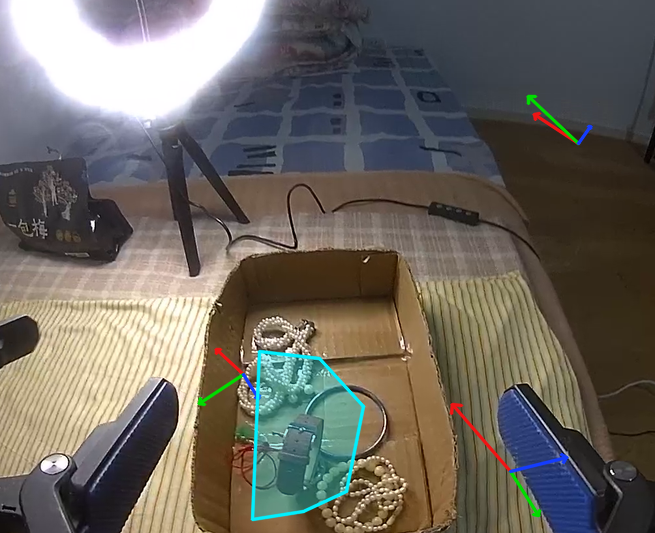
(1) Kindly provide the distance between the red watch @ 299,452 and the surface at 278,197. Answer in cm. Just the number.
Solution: 40.6
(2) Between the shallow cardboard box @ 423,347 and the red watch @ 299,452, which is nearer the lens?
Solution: red watch
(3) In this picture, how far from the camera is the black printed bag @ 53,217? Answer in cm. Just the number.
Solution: 46.4
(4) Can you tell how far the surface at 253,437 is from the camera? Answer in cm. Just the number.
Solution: 30.8
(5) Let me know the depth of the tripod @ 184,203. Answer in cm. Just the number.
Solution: 45.3
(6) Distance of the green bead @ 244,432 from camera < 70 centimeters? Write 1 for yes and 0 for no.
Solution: 1
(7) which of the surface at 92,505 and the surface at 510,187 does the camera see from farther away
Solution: surface at 510,187
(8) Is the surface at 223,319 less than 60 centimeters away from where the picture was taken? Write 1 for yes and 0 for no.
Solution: 1
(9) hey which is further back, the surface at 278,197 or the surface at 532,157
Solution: surface at 532,157
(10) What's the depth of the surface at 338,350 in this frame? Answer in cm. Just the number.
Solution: 37.2
